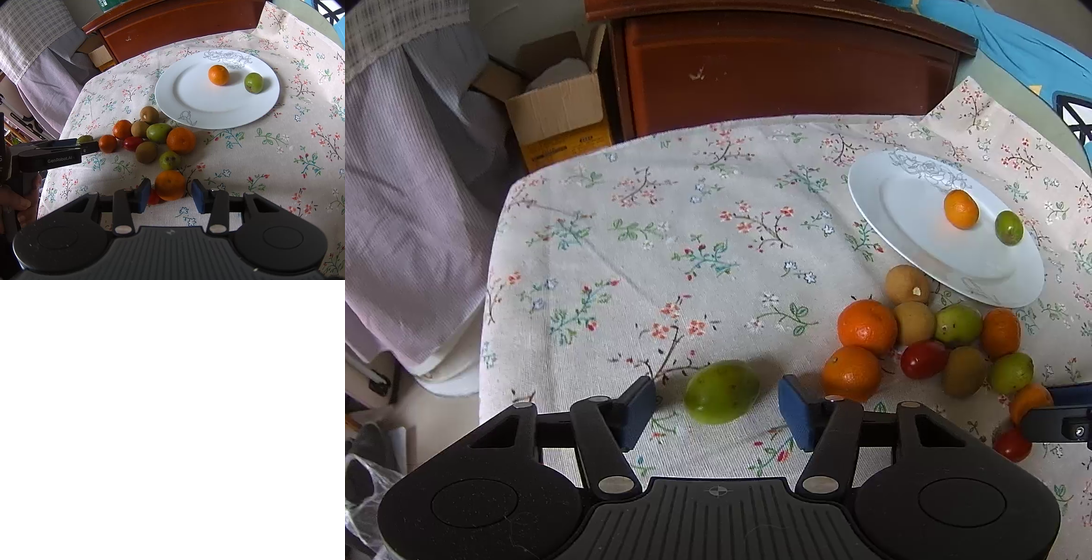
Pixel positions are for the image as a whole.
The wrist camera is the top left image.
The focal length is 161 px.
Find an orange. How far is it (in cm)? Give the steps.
Pixel: (170, 185)
Opposite edges: (154, 186), (186, 184)
Span in the image = √((186 − 154)² + (186 − 184)²) = 32 px
Real span ≈ 3.2 cm
Distance from the camera = focal length × real span ÷ span in the image = 161 × 3.2 ÷ 32 = 16.1 cm
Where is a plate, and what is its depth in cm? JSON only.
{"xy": [194, 101], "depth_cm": 23.1}
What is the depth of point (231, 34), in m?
0.308
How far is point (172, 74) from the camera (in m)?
0.276
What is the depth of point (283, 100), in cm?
18.4
